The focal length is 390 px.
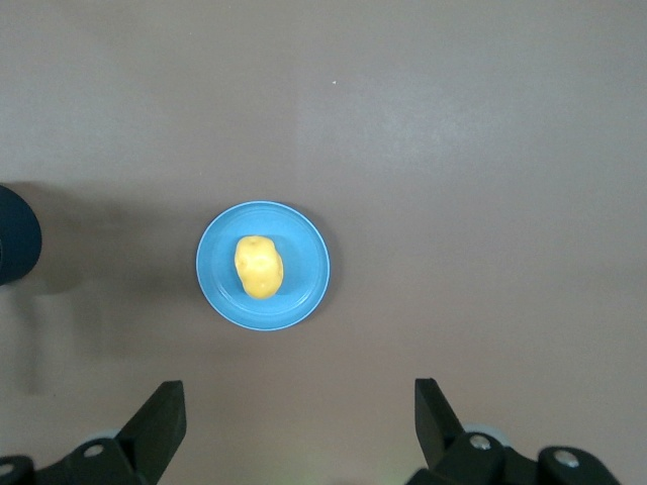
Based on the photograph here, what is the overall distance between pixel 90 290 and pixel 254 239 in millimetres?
295

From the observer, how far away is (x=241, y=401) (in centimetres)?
65.5

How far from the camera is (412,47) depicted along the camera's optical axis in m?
0.534

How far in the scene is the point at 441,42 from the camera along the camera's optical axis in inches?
20.93

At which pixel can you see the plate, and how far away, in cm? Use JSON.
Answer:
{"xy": [304, 293], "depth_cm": 59.9}

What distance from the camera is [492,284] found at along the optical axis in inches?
23.60

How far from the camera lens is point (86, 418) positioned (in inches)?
26.44

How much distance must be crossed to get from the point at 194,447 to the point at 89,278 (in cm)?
33.9

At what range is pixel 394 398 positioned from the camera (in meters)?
0.645

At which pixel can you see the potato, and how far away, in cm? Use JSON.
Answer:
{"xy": [258, 267], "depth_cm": 53.9}

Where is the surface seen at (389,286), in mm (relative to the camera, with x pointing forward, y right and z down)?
(605, 98, 65)

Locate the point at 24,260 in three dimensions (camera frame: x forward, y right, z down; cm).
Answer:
(57.1, -44.4, 2.4)

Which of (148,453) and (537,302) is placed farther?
(537,302)

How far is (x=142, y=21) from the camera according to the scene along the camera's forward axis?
0.537 m

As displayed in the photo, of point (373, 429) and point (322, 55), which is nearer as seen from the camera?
point (322, 55)

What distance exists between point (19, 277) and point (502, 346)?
76.1cm

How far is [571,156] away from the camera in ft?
1.826

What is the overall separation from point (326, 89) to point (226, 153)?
0.169m

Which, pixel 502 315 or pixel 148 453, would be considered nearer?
pixel 148 453
